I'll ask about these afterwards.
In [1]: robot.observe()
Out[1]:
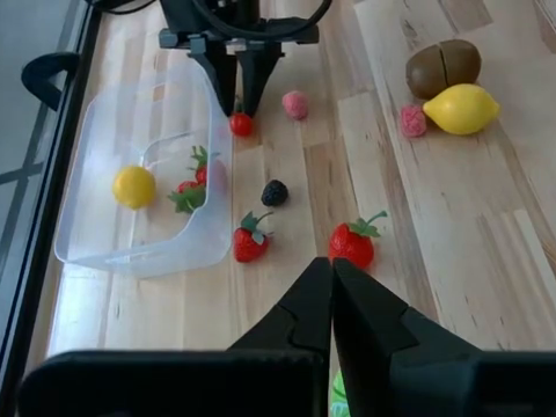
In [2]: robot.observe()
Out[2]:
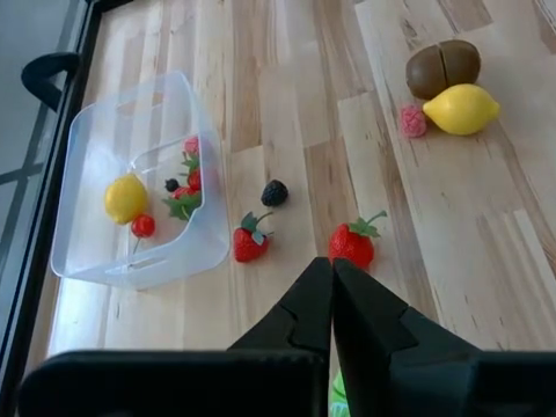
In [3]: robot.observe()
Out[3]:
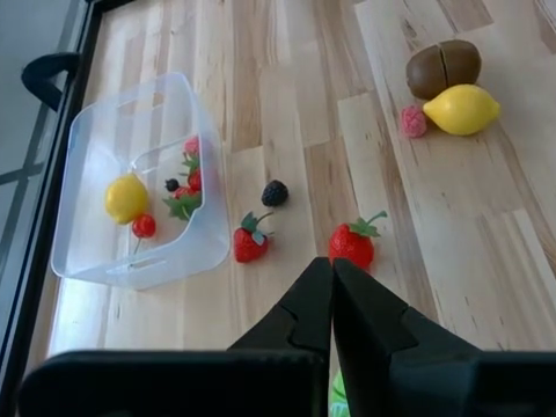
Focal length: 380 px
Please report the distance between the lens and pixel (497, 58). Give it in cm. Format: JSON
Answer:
{"answer_cm": 34.6}
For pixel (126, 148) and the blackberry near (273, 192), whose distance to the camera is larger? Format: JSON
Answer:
{"answer": "pixel (126, 148)"}
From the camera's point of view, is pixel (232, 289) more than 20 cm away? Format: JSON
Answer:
{"answer": true}
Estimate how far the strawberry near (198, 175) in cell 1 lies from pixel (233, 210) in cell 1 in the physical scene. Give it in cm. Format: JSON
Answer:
{"answer_cm": 6.1}
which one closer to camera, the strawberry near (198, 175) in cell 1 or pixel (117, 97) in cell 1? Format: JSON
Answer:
{"answer": "strawberry near (198, 175) in cell 1"}
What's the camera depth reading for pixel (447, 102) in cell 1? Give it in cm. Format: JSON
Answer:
{"answer_cm": 31.0}
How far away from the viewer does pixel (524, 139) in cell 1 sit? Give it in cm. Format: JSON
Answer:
{"answer_cm": 30.3}
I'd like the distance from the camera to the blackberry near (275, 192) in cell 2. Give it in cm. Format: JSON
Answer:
{"answer_cm": 35.0}
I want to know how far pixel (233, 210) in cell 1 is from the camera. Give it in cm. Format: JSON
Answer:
{"answer_cm": 37.8}
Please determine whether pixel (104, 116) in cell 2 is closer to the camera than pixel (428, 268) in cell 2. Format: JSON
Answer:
{"answer": false}
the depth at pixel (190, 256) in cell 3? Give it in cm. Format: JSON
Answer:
{"answer_cm": 33.9}
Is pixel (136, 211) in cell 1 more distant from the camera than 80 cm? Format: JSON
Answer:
{"answer": false}
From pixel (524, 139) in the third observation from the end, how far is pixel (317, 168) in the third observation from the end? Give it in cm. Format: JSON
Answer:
{"answer_cm": 18.1}
